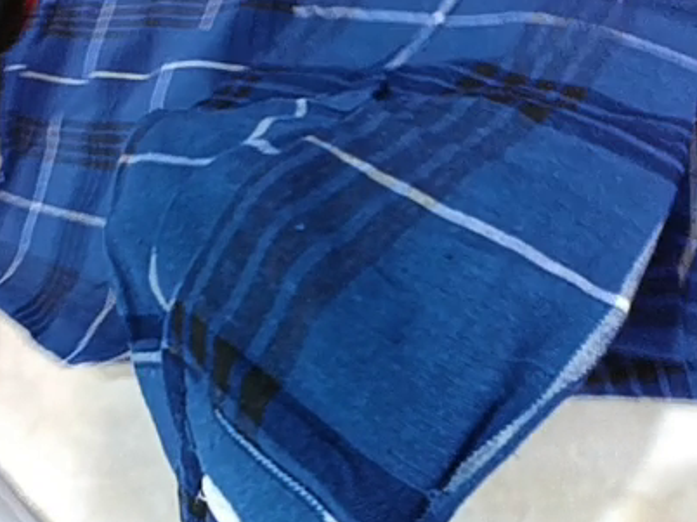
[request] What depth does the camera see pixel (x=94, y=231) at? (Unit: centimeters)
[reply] 36.3
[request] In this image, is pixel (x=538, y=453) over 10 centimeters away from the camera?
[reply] Yes
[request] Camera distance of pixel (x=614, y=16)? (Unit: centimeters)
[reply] 22.1
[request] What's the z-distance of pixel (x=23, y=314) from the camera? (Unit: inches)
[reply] 14.3
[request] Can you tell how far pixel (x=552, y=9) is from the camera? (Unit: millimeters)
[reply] 238
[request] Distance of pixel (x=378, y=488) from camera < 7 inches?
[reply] Yes
